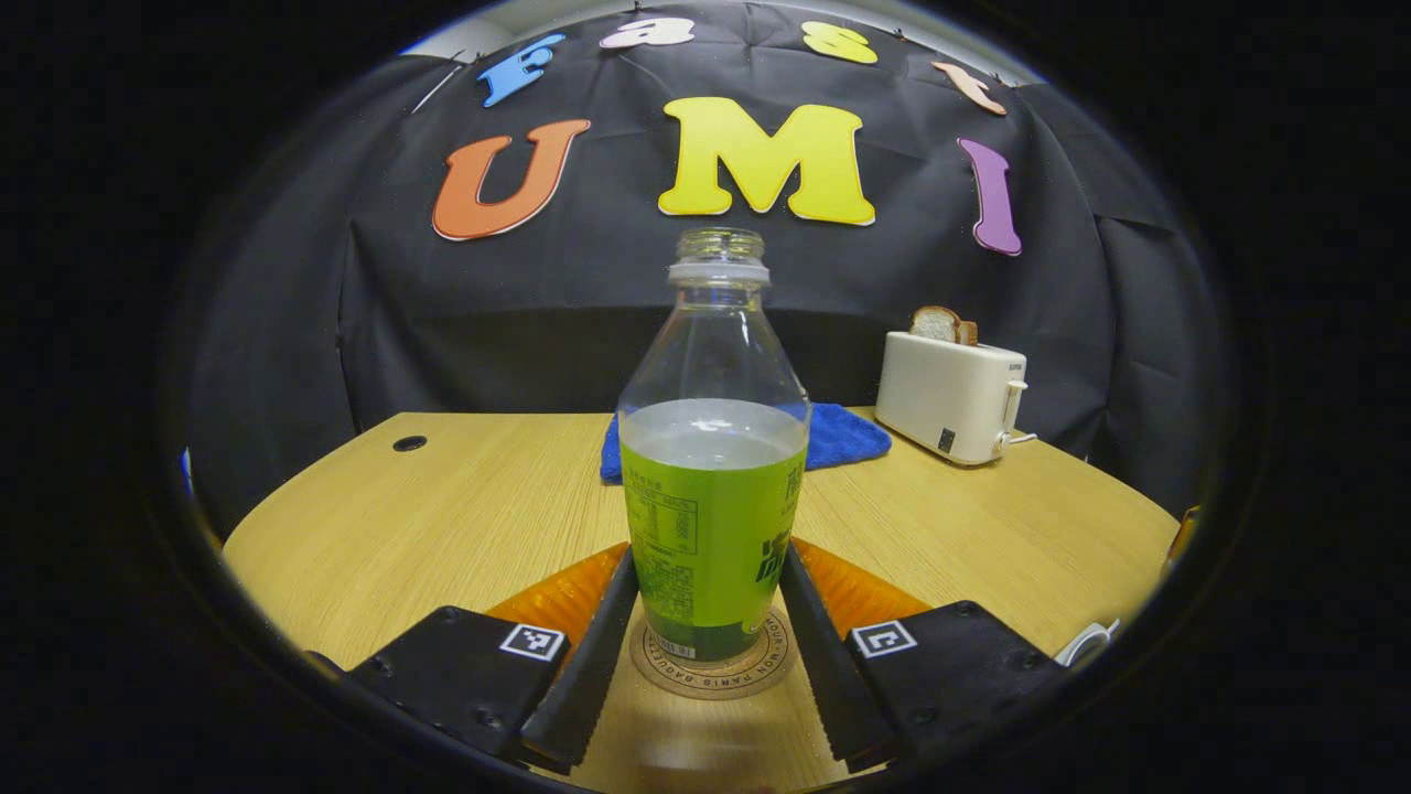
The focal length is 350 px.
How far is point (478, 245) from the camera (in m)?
0.402
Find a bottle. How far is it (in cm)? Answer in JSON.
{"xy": [712, 406], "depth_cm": 8.6}
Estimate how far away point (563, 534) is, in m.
0.226
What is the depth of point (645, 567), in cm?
10.1
